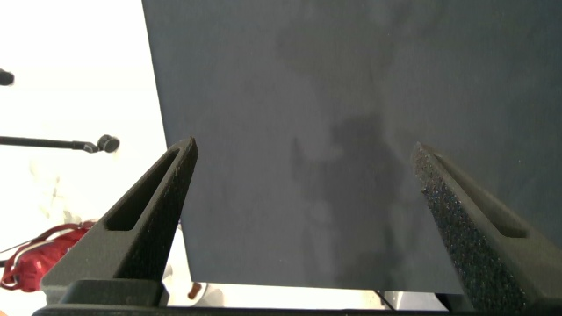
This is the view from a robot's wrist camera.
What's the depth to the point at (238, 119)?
362 mm

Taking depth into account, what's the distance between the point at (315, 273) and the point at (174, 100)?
294 mm

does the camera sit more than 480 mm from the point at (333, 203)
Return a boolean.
false

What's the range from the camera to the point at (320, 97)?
333 mm

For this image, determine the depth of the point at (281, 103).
346 mm

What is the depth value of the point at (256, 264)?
387 mm

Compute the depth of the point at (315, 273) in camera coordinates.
368 mm

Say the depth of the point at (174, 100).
380 mm

